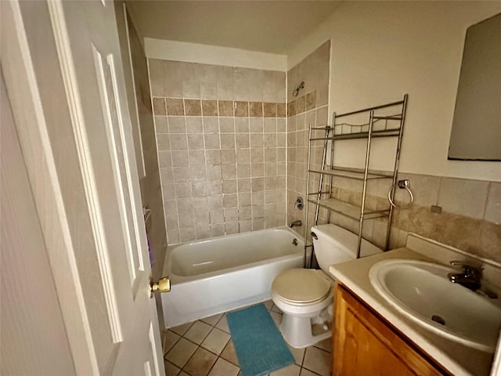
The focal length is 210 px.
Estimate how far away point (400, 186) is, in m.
1.166
